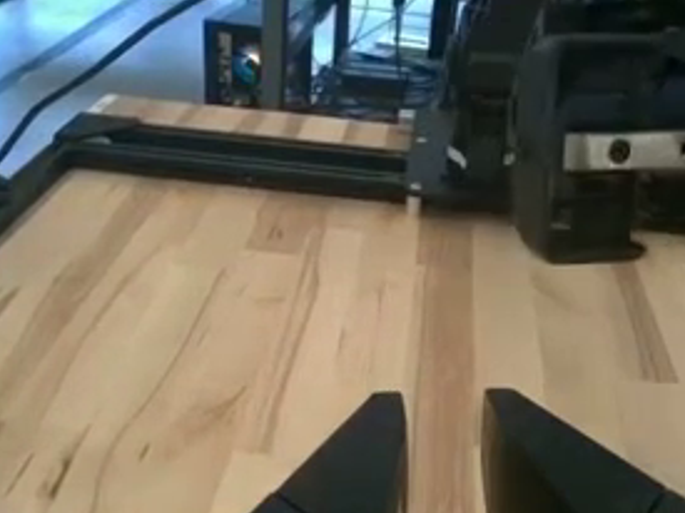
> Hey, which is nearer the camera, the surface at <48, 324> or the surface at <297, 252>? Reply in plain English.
The surface at <48, 324>, I think.
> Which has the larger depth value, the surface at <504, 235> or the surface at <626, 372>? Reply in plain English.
The more distant is the surface at <504, 235>.
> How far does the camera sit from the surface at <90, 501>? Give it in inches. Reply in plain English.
Around 15.7 inches.
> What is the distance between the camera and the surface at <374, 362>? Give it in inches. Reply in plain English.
The depth is 20.1 inches.
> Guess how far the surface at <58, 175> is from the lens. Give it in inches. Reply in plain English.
Maybe 28.1 inches.
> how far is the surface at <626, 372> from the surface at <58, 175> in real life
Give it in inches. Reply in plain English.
About 19.5 inches apart.
